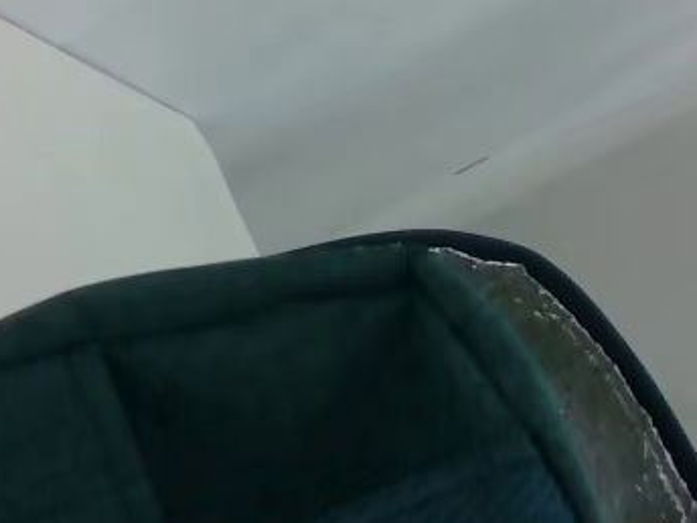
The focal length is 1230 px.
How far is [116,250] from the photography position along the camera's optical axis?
610 mm

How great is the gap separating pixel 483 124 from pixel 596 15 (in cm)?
19.3

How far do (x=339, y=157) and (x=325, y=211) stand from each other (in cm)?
16.1

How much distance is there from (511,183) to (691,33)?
13.23 inches

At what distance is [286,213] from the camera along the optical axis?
3.843 feet

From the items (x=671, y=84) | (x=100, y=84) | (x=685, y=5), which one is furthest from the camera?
(x=671, y=84)

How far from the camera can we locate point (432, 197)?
1368mm

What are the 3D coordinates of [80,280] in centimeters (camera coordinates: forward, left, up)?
(55.2, 12.1, -0.9)

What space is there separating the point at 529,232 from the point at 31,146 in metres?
1.024

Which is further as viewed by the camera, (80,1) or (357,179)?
(357,179)

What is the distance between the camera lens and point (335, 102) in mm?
932

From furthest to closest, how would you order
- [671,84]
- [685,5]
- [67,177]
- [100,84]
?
[671,84], [685,5], [100,84], [67,177]

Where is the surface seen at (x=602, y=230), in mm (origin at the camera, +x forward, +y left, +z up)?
(1516, -308, 38)

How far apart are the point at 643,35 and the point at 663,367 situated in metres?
0.541

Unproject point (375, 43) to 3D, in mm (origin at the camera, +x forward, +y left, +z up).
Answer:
(854, -19, 150)

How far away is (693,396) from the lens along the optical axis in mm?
1519

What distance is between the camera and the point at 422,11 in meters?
0.837

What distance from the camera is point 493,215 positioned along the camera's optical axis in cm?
153.9

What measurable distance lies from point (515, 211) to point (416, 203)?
0.209 metres

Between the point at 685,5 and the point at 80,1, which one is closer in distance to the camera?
the point at 80,1

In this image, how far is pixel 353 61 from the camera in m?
0.870

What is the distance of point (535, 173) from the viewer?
1.472 meters

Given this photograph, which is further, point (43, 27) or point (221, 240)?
point (221, 240)
